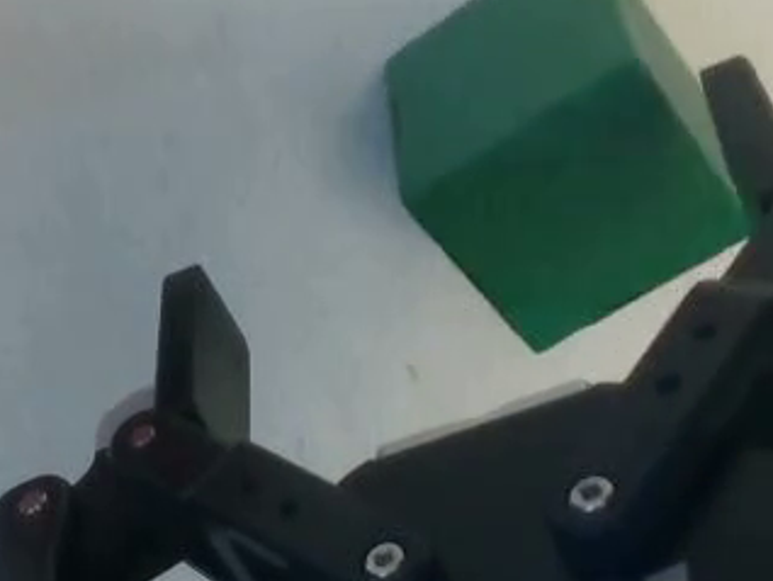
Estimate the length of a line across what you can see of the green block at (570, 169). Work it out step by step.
Actual size ≈ 6.7 cm
Opposite edges: (460, 8), (650, 287)
Apparent size = √((650 − 460)² + (287 − 8)²) = 338 px
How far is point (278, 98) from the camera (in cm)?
31.4
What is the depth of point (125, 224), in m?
0.336
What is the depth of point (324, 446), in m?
0.385
